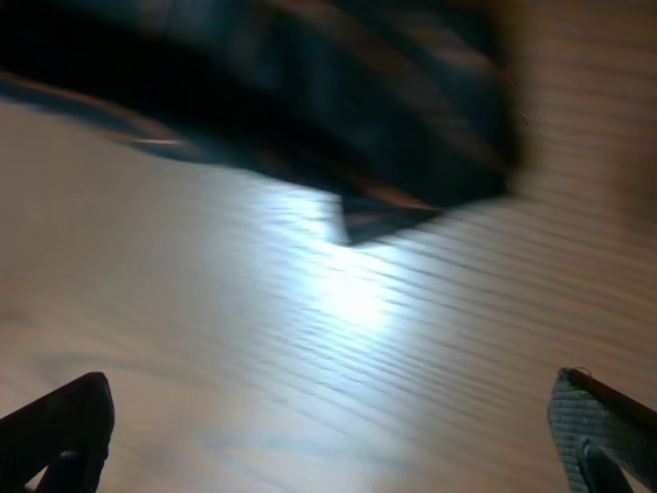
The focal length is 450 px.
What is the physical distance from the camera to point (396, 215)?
5.45 inches

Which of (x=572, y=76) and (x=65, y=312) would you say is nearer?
(x=572, y=76)

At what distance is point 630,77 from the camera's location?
10.4 cm

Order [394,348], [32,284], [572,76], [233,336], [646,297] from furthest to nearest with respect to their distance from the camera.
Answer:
[32,284] → [233,336] → [394,348] → [646,297] → [572,76]

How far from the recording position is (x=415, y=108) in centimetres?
12.1

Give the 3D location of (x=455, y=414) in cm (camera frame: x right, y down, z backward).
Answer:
(4.9, 6.5, -17.2)

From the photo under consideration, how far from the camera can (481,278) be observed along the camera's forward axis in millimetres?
140

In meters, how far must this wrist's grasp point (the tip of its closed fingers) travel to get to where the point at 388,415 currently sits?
0.098

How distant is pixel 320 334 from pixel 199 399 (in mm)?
84

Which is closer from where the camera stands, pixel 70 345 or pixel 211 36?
pixel 211 36

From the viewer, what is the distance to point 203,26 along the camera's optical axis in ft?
0.413

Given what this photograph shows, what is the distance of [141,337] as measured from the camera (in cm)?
20.5

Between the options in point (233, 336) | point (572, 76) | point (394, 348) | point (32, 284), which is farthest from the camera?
point (32, 284)

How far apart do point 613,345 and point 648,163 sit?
5.9 cm

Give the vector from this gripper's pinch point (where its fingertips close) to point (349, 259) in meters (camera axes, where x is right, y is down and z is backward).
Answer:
(0.008, -0.030, -0.056)

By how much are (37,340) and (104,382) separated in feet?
0.572

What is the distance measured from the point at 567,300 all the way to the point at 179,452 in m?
0.214

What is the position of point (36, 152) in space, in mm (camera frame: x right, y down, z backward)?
(-112, -36, -168)

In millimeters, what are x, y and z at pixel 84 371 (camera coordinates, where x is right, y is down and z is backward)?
(-129, 66, -234)

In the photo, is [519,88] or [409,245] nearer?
[519,88]

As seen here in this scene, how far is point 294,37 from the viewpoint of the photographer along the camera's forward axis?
4.75 inches

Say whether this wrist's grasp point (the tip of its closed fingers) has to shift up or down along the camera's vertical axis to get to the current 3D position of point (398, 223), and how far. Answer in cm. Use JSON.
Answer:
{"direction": "up", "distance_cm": 4.1}

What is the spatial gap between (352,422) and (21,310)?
0.175m

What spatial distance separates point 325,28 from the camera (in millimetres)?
117

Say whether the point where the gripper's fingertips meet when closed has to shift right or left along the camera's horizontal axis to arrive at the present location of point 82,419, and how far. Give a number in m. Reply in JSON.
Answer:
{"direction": "left", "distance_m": 0.047}

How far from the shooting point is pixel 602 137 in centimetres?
11.1

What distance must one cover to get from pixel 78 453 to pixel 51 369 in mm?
191
